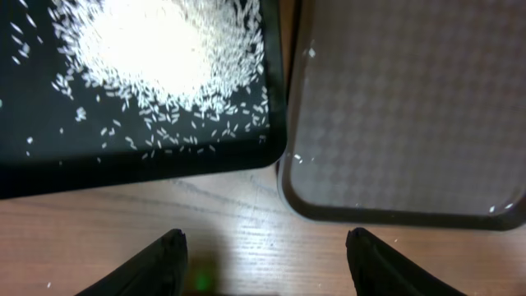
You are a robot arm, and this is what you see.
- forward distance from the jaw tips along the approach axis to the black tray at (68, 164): 13.5cm.
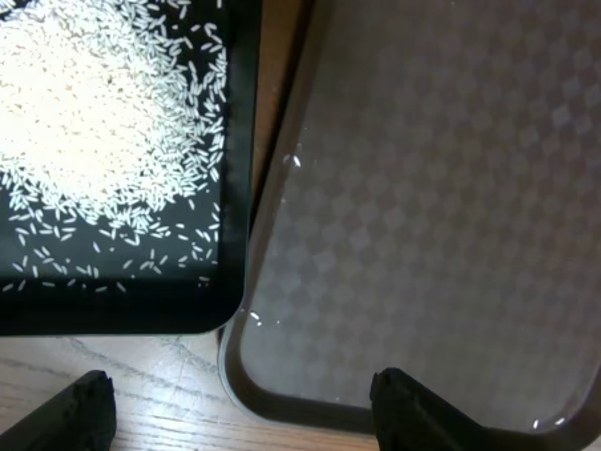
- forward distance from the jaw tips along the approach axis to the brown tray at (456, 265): 17.4cm.
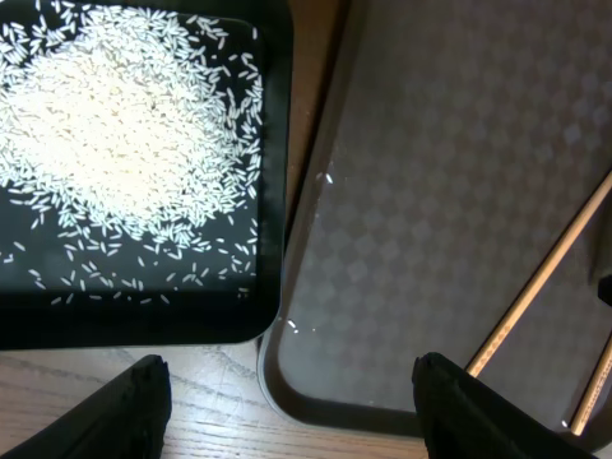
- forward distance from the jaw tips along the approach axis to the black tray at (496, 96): 20.6cm.
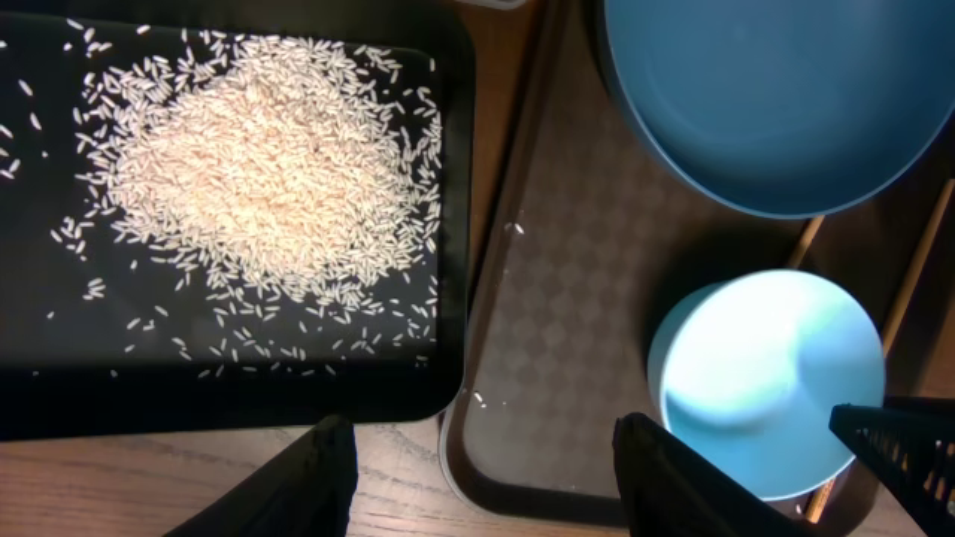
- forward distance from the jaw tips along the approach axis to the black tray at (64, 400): 10.3cm.
